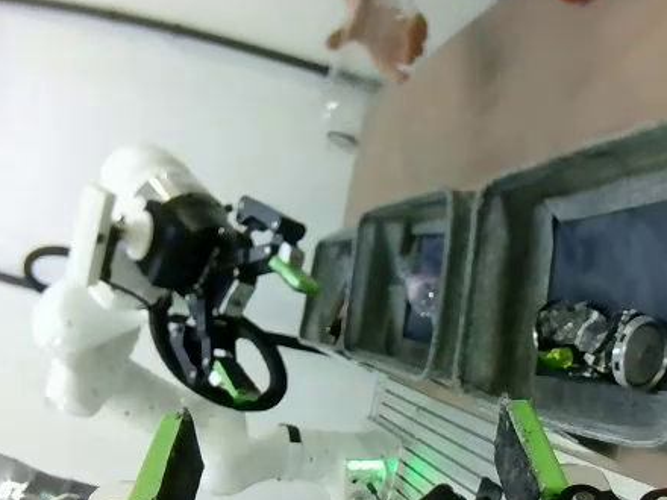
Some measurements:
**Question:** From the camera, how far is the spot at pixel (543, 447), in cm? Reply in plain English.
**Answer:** The depth of the spot at pixel (543, 447) is 11.2 centimeters.

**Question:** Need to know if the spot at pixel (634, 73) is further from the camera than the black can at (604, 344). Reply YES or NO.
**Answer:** YES

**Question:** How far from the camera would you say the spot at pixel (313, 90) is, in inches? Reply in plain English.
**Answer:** The depth of the spot at pixel (313, 90) is 67.3 inches.

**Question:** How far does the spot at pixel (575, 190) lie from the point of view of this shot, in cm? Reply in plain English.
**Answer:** The camera sees the spot at pixel (575, 190) at a depth of 50.2 centimeters.

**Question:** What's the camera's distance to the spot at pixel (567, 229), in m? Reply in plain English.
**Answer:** The camera sees the spot at pixel (567, 229) at a depth of 0.520 meters.

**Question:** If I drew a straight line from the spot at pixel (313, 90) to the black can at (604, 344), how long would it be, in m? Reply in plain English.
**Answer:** As the crow flies, the spot at pixel (313, 90) to the black can at (604, 344) is 1.471 meters.

